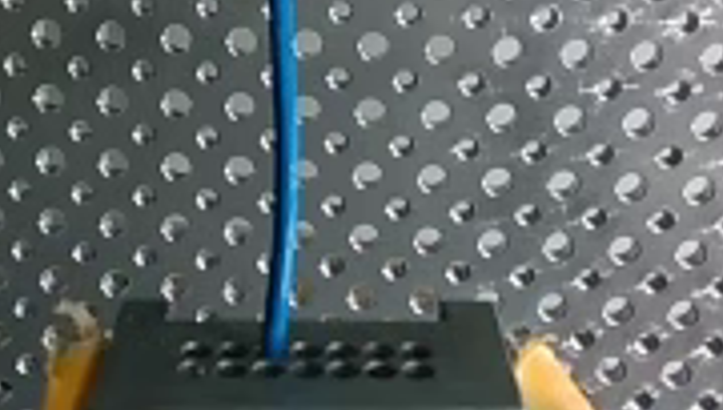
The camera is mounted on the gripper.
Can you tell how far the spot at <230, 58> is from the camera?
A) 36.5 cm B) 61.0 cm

A) 36.5 cm

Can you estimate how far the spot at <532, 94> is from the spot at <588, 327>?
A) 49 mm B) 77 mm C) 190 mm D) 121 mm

B) 77 mm

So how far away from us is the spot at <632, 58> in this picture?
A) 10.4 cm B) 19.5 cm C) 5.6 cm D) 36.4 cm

D) 36.4 cm

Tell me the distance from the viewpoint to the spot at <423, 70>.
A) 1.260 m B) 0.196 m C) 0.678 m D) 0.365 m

D) 0.365 m

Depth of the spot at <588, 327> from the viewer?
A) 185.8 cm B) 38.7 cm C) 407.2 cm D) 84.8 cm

B) 38.7 cm

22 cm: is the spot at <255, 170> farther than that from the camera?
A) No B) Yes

B) Yes

